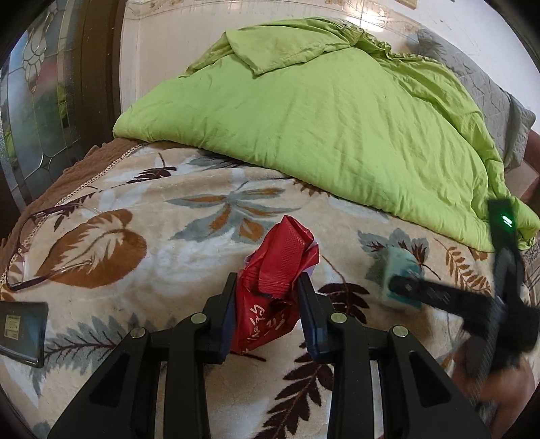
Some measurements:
* **the surface at 171,295 z distance from camera:** 0.164 m
* **the surface at 404,333 observed depth:** 0.060 m
* **the surface at 392,100 distance from lens:** 0.344 m
